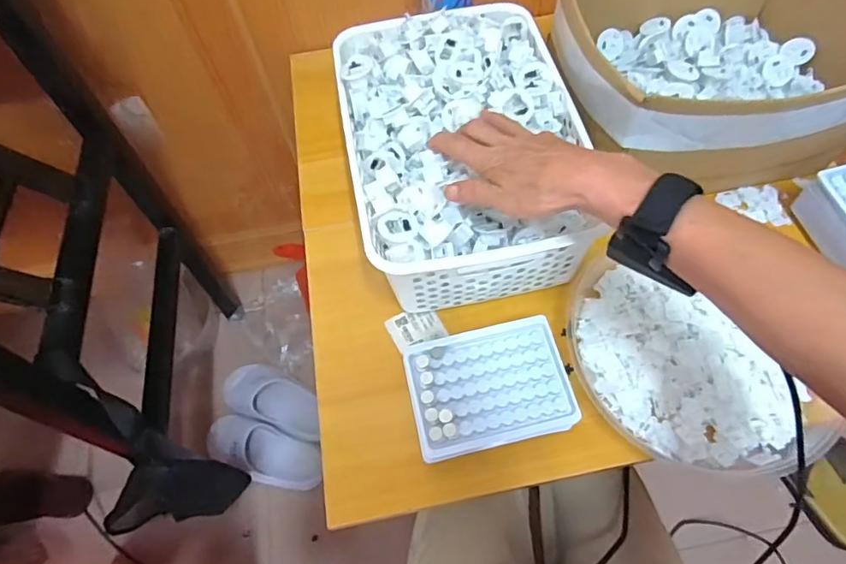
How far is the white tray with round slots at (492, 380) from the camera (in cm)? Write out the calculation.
Edge pixels: (412, 408), (566, 371)
Real span ~ 13.8 cm
Span in the image = sqrt((566 - 412)**2 + (408 - 371)**2) = 158 px
Focal length ~ 520 px
Distance from the camera = focal length * real span / span in the image = 520 * 13.8 / 158 = 45.4 cm
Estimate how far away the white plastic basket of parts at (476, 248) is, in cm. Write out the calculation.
Edge pixels: (439, 10), (492, 300)
Real span ~ 28.9 cm
Span in the image = sqrt((492 - 439)**2 + (300 - 10)**2) = 295 px
Distance from the camera = focal length * real span / span in the image = 520 * 28.9 / 295 = 50.9 cm
